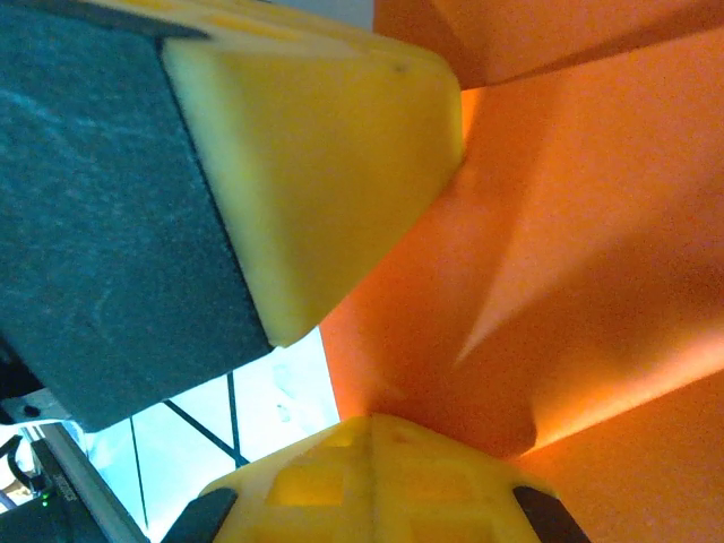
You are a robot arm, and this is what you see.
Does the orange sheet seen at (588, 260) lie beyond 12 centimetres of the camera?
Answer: no
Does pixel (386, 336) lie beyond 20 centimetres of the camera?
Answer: no
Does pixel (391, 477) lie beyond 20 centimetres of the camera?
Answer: no
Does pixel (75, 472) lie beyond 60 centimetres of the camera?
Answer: no
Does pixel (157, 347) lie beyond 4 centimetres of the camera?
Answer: yes
